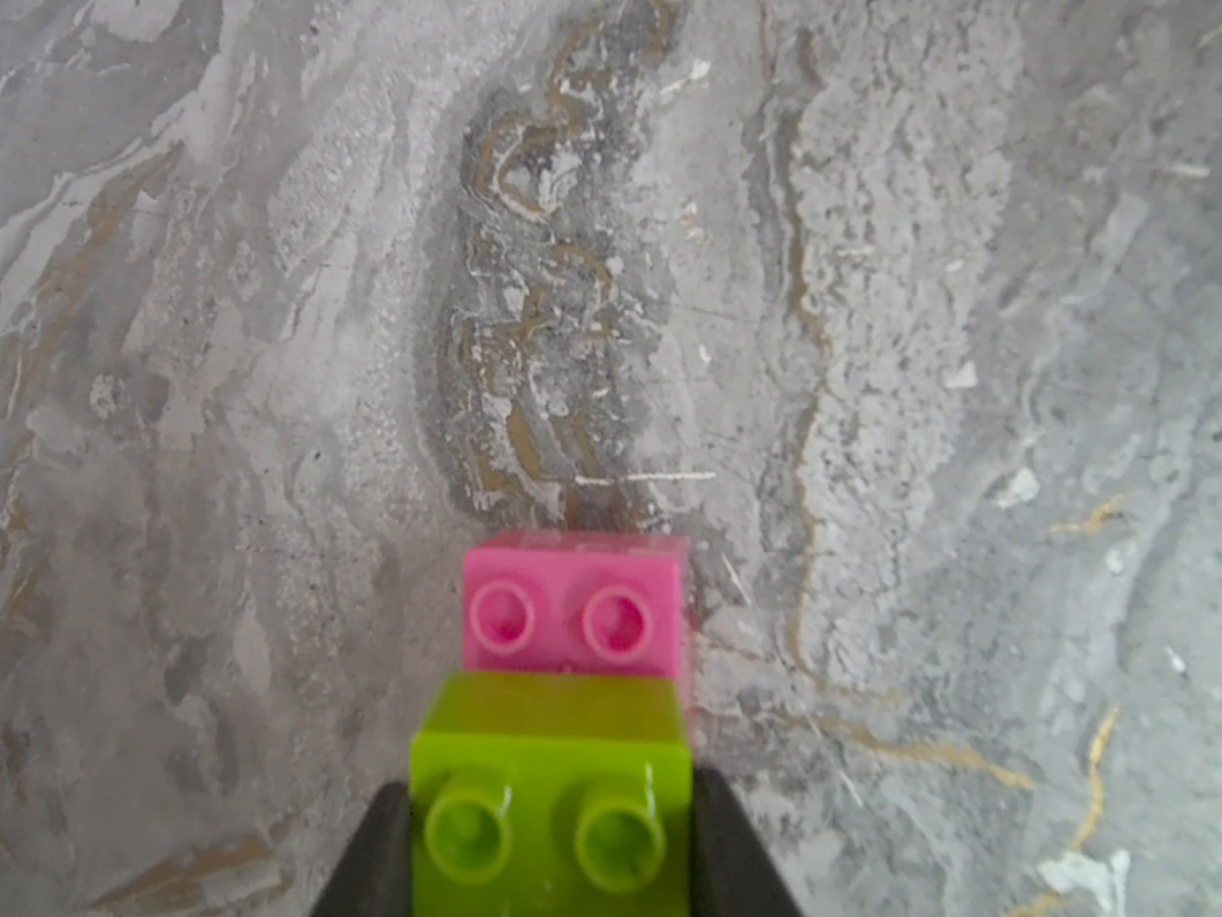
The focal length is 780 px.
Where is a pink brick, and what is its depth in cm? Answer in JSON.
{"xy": [572, 600], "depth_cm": 10.4}
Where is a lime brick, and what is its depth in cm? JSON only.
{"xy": [549, 764], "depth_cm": 8.3}
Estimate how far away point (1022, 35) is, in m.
0.13
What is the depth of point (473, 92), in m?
0.15
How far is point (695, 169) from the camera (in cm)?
14.2
